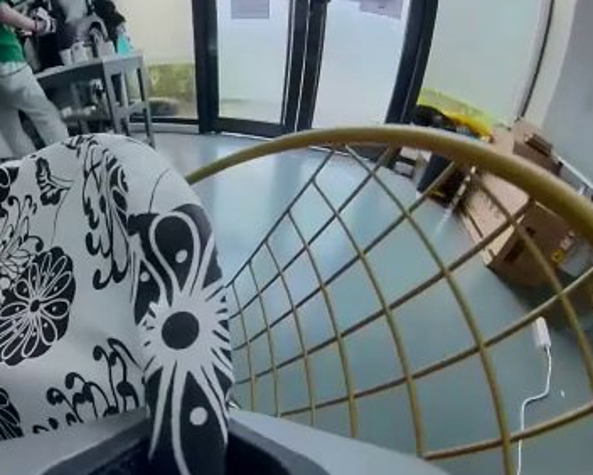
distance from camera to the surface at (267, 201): 1.44 m
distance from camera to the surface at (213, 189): 1.42 m
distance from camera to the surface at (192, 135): 2.07 m
